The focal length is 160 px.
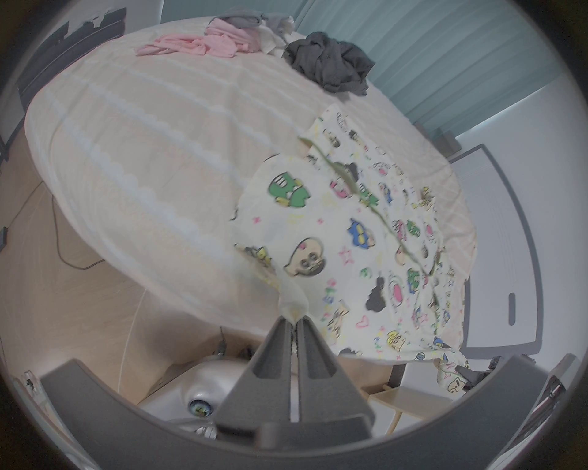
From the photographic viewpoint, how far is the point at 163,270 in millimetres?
129

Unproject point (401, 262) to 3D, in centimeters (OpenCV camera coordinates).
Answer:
(18.9, 4.7, 24.5)

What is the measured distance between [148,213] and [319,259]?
0.595 feet

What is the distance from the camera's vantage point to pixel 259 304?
0.157 m

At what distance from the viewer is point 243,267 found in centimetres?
15.0

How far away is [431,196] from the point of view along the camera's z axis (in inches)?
14.89

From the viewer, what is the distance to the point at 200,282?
0.140 m

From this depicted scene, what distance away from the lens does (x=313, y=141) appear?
9.06 inches

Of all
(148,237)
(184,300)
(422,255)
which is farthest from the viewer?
(422,255)

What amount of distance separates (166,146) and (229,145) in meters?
0.076

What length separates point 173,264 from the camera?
0.130 metres

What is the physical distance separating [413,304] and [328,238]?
9.17 inches

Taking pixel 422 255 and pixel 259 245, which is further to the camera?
pixel 422 255

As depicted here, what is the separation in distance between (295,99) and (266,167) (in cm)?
21.9

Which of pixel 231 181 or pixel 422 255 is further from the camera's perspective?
pixel 422 255

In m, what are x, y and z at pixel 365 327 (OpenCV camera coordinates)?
(0.095, 0.122, 0.181)

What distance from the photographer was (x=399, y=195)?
33.5cm

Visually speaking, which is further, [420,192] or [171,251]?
[420,192]

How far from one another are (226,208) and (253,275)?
73mm

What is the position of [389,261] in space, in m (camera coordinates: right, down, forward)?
(0.150, 0.042, 0.225)

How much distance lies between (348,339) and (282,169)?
0.227 meters

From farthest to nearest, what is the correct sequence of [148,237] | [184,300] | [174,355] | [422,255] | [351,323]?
[174,355], [422,255], [351,323], [184,300], [148,237]

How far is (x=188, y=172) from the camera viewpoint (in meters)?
0.143
